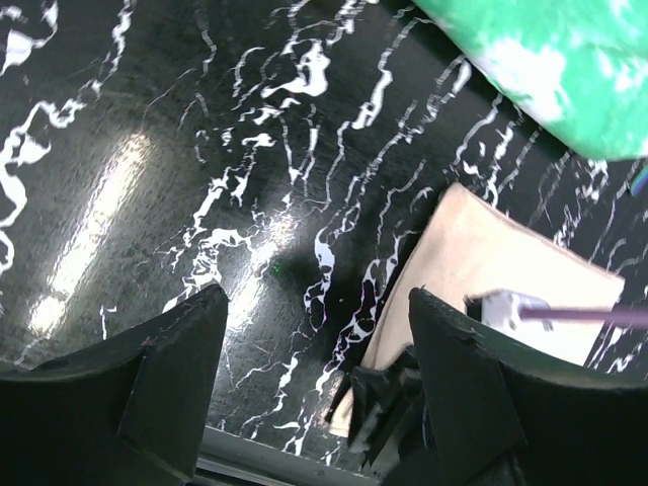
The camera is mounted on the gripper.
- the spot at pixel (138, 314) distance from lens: 11.6 inches
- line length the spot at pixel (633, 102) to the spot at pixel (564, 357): 10.3 inches
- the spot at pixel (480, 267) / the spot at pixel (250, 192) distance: 8.9 inches
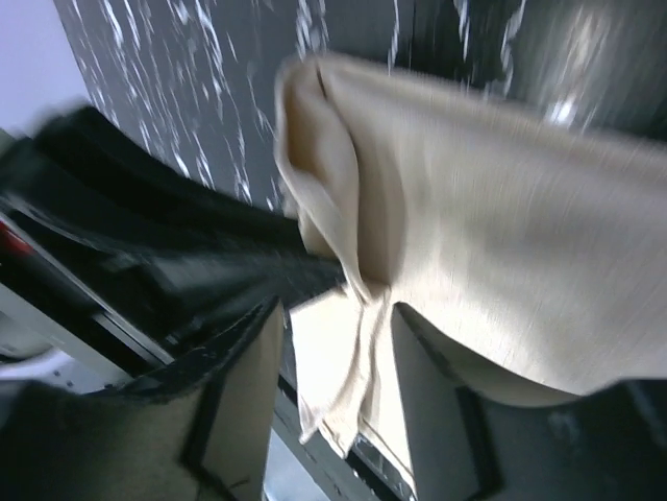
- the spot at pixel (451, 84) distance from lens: 5.2 inches
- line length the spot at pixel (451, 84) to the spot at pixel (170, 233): 4.3 inches
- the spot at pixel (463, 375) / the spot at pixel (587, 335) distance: 3.1 inches
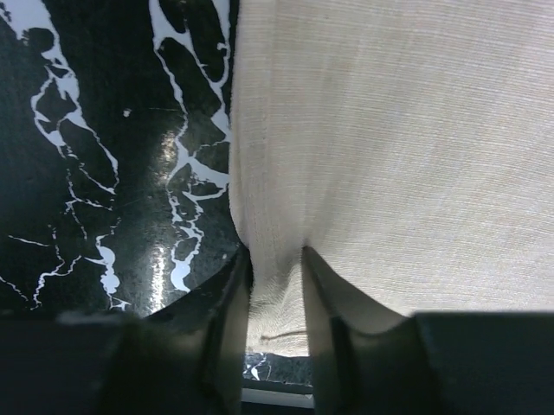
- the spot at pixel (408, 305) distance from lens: 6.4 inches
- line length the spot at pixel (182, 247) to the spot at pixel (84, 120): 2.5 inches
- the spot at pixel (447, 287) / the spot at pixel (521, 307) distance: 1.7 inches
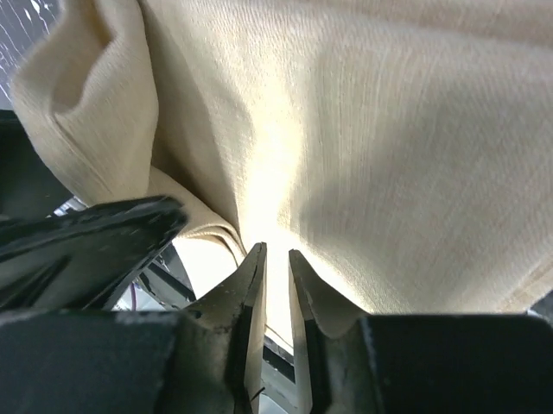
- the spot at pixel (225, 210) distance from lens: 7.2 inches
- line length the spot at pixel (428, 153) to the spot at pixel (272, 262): 4.5 inches
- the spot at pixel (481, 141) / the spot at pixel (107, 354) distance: 3.3 inches
